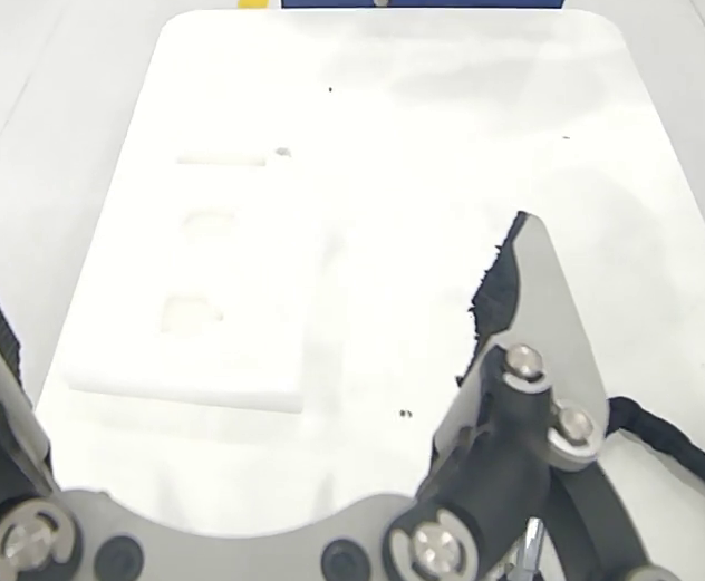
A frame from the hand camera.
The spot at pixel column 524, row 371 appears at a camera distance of 9.5 centimetres.
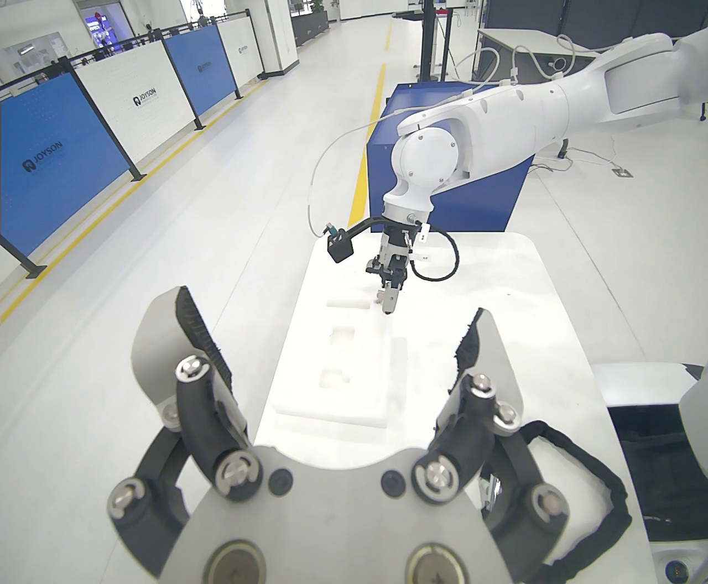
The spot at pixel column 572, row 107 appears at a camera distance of 30.7 centimetres.
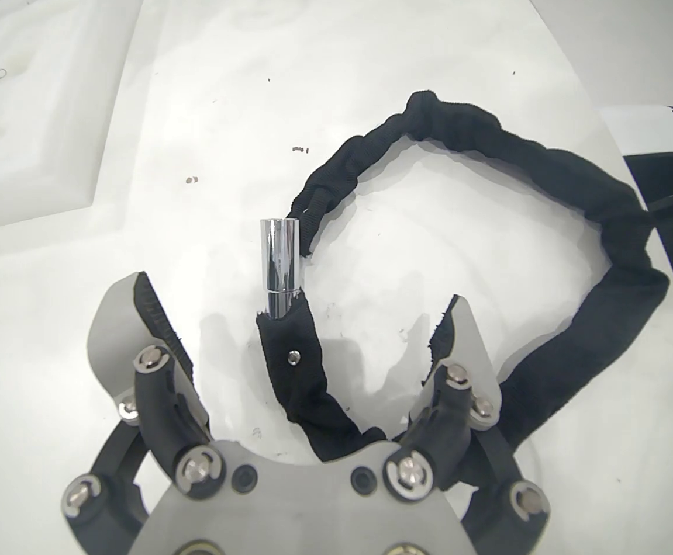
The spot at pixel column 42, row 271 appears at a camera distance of 17.3 centimetres.
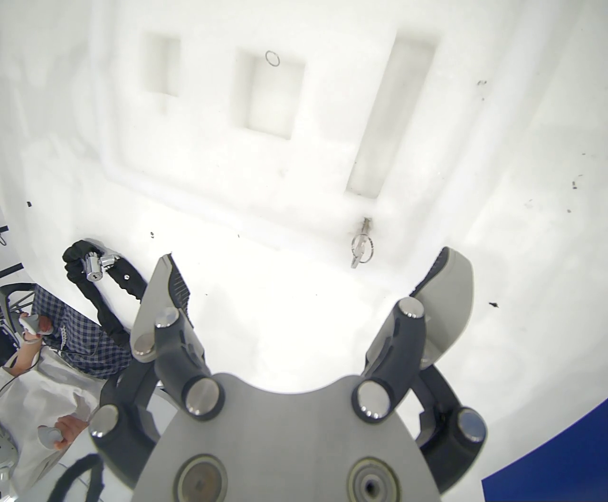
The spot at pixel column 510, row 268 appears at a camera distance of 17.1 centimetres.
